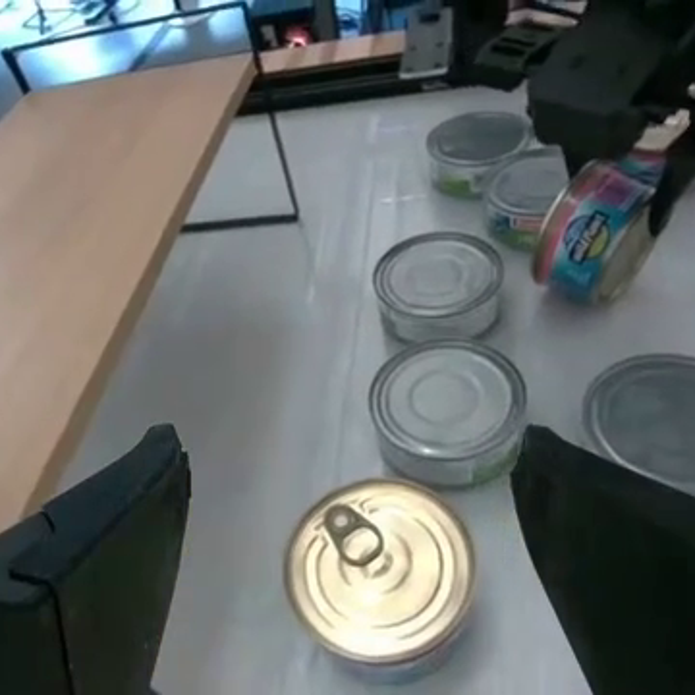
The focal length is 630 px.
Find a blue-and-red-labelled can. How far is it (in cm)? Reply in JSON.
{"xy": [597, 242], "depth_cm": 35.1}
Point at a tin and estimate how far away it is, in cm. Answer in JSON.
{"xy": [437, 277], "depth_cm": 41.4}
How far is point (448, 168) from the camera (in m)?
0.511
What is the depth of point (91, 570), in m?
0.066
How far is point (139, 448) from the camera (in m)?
0.098
